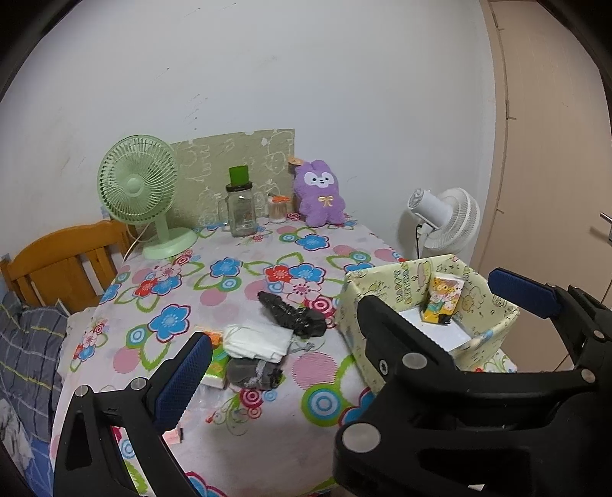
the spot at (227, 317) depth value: 0.357 m
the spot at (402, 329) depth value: 0.073 m
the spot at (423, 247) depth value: 0.832 m
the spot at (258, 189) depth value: 0.708 m
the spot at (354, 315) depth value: 0.258 m
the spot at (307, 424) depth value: 0.214 m
